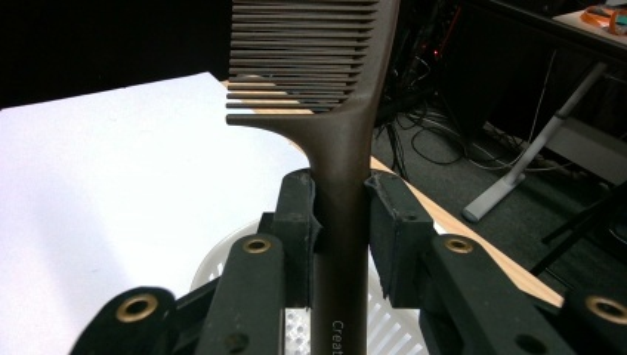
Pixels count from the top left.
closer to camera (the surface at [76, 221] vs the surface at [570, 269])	The surface at [76, 221].
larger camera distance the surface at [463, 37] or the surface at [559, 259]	The surface at [463, 37].
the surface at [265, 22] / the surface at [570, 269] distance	152.7 cm.
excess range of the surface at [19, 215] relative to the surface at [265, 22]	17.8 cm.
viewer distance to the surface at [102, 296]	22.4 cm.
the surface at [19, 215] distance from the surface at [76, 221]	4.2 cm.
